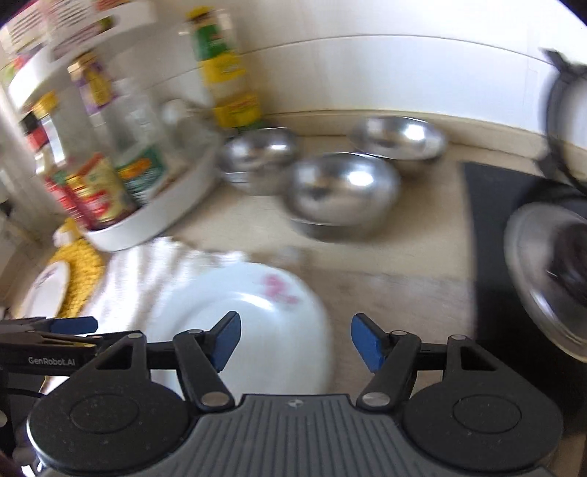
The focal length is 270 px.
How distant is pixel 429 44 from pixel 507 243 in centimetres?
26.8

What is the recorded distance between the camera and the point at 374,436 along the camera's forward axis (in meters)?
0.042

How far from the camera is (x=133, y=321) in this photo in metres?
0.251

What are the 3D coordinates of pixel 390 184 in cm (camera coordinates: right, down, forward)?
(8.7, -4.9, 23.2)

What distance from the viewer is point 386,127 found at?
318mm

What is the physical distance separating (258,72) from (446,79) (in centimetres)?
29.0

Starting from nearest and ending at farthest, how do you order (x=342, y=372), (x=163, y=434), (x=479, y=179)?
(x=163, y=434)
(x=342, y=372)
(x=479, y=179)

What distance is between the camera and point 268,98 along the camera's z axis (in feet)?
1.375

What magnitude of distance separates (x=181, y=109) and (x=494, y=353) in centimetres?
56.4

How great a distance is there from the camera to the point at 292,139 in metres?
0.331

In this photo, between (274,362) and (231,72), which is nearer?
(274,362)

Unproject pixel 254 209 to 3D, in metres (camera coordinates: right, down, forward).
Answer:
(-0.048, -0.036, 0.336)

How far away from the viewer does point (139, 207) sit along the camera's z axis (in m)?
0.332

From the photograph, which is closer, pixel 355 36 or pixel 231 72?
pixel 355 36

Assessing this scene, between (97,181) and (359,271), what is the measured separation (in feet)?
1.039

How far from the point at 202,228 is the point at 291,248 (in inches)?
5.16

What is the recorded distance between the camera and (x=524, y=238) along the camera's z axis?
0.663ft

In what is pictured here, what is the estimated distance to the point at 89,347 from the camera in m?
0.123

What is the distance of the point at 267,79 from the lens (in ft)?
1.288

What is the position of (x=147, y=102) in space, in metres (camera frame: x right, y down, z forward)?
(-0.184, -0.174, 0.278)

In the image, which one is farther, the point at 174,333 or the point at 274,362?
the point at 174,333

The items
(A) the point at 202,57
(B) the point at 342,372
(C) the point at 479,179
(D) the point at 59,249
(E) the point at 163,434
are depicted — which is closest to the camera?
(E) the point at 163,434

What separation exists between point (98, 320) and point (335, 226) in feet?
0.988
